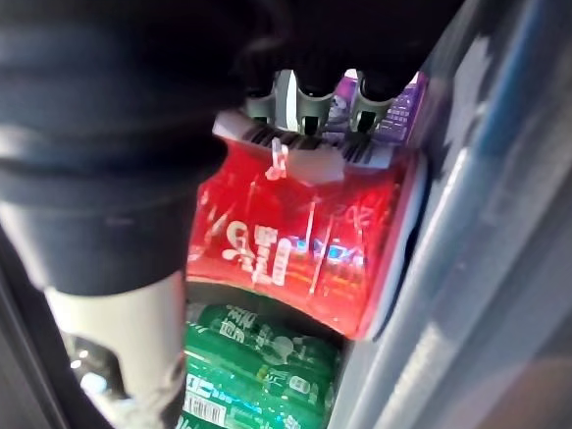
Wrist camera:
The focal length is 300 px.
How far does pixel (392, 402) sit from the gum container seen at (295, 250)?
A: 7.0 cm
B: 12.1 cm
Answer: A
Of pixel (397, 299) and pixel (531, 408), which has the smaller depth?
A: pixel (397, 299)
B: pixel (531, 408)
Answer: B
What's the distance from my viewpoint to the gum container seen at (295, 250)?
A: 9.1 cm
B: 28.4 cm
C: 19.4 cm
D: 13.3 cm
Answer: A
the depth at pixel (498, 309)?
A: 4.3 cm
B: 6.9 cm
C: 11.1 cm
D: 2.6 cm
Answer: B
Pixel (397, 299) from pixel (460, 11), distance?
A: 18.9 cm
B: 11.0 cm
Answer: B
